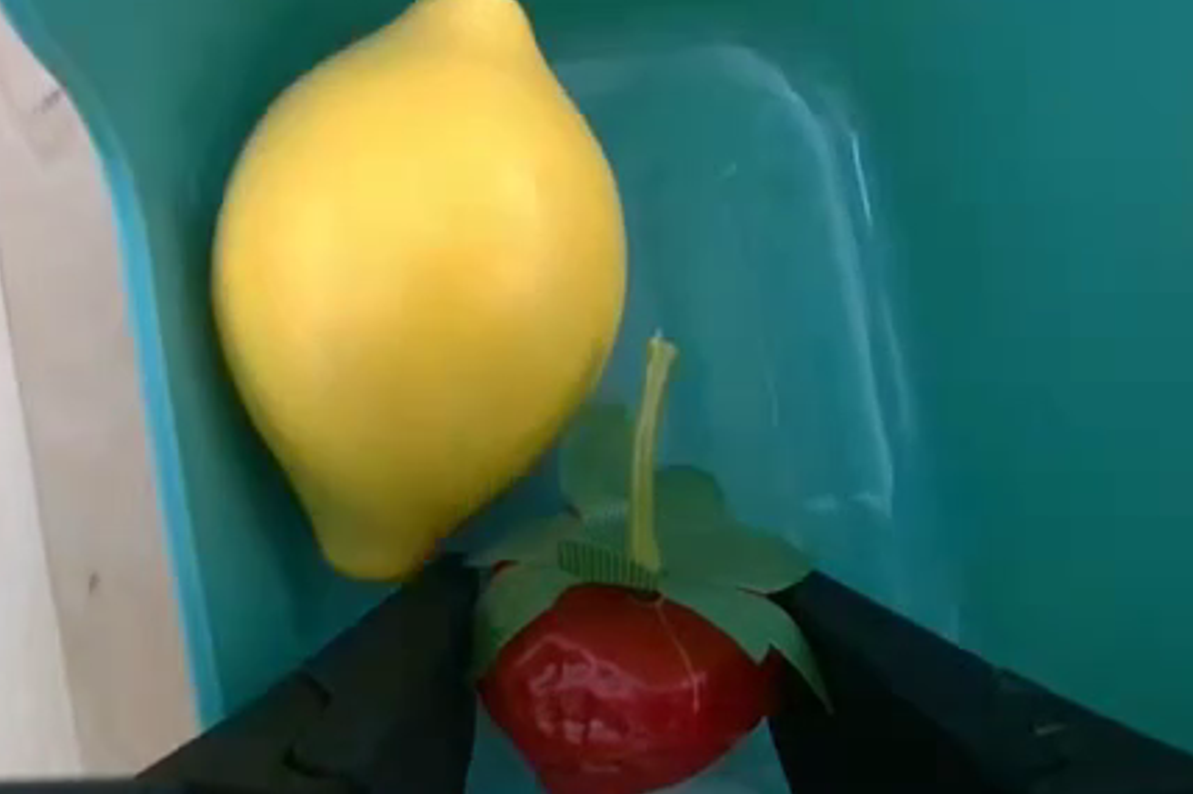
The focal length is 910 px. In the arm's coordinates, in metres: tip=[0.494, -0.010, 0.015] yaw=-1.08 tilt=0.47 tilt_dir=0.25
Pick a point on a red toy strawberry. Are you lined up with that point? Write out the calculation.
Red toy strawberry: pixel (636, 633)
Where the gripper would land: (626, 603)
Error right in the picture ≈ -0.004 m
Error up in the picture ≈ -0.001 m
Picture right, in the arm's axes = (cos(yaw), sin(yaw)) = (cos(-1.08), sin(-1.08)) = (0.471, -0.882)
Picture up, in the arm's axes = (-sin(yaw), cos(yaw)) = (0.882, 0.471)
Move = error right × picture right + error up × picture up = -0.004 × (0.471, -0.882) + (-0.001) × (0.882, 0.471) = (-0.003, 0.003) m
Goal = tip + move = (0.494, -0.010) + (-0.003, 0.003) = (0.491, -0.007) m
Distance to move = √((-0.003)² + 0.003²) = 0.004 m
Lined up (within 0.02 m)? 0.004 < 0.02, so yes
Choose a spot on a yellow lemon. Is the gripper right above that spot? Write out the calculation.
Yellow lemon: pixel (419, 252)
Where the gripper would land: (626, 603)
Error right in the picture ≈ -0.025 m
Error up in the picture ≈ 0.035 m
Picture right, in the arm's axes = (cos(yaw), sin(yaw)) = (cos(-1.08), sin(-1.08)) = (0.471, -0.882)
Picture up, in the arm's axes = (-sin(yaw), cos(yaw)) = (0.882, 0.471)
Move = error right × picture right + error up × picture up = -0.025 × (0.471, -0.882) + 0.035 × (0.882, 0.471) = (0.019, 0.039) m
Goal = tip + move = (0.494, -0.010) + (0.019, 0.039) = (0.513, 0.029) m
Distance to move = √(0.019² + 0.039²) = 0.043 m
Lined up (within 0.02 m)? 0.043 ≥ 0.02, so no
